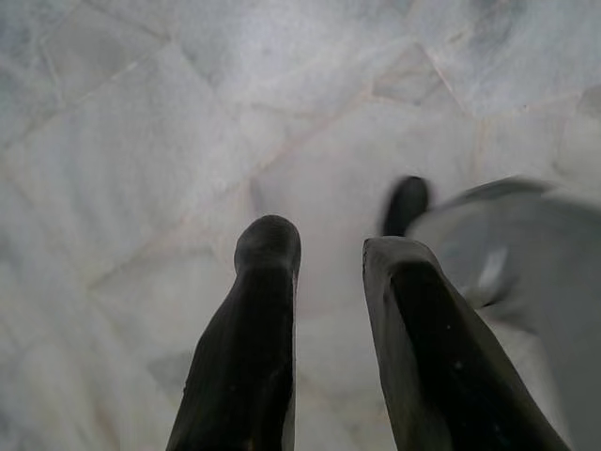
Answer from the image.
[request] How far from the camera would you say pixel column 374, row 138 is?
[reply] 583 mm.
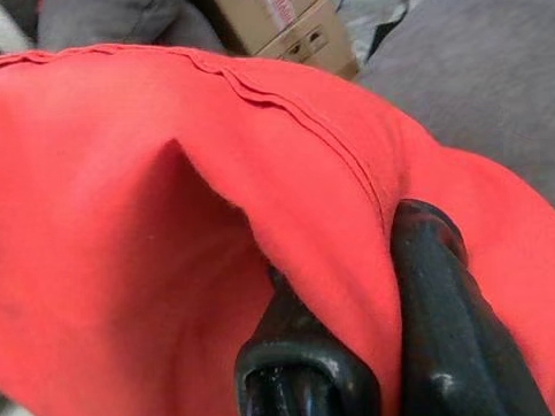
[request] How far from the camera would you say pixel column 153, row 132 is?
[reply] 67 mm.
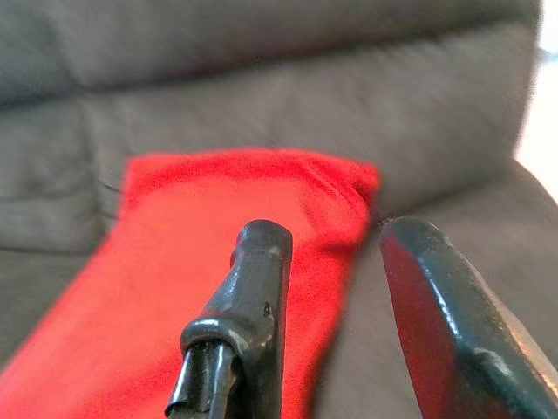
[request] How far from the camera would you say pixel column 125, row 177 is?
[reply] 574 mm.
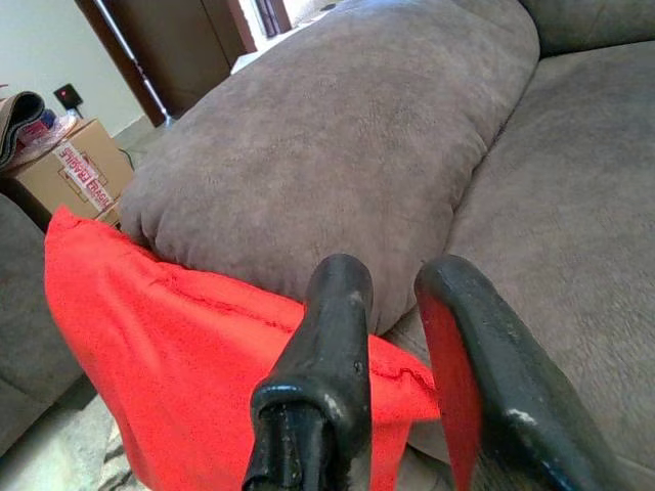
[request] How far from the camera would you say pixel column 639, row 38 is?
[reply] 503 mm.
